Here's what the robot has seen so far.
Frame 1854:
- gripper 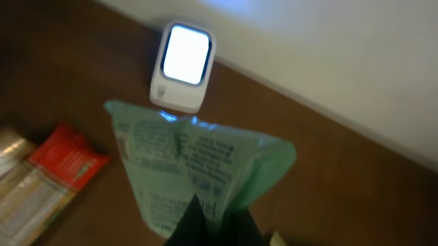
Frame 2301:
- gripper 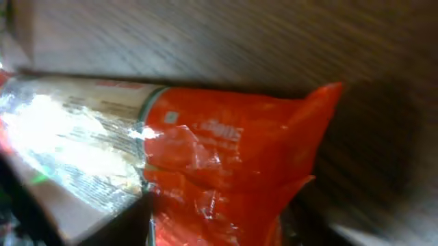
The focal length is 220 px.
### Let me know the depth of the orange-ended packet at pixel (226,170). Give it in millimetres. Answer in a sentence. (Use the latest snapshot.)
That's 68 millimeters.

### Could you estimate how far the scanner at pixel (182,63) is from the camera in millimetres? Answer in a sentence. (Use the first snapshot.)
It's 367 millimeters away.

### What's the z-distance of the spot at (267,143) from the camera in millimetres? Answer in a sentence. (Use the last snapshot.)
The depth is 65 millimeters.

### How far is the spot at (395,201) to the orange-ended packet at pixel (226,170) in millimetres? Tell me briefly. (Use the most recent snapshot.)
Just about 59 millimeters.

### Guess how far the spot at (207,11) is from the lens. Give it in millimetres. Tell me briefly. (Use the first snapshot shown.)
Somewhere near 376 millimeters.

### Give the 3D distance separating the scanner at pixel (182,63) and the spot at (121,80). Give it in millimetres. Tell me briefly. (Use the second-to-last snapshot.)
127 millimeters

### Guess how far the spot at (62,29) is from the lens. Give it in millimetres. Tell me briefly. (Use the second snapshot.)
About 160 millimeters from the camera.

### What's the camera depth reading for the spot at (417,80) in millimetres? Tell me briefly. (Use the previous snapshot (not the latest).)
About 343 millimeters from the camera.

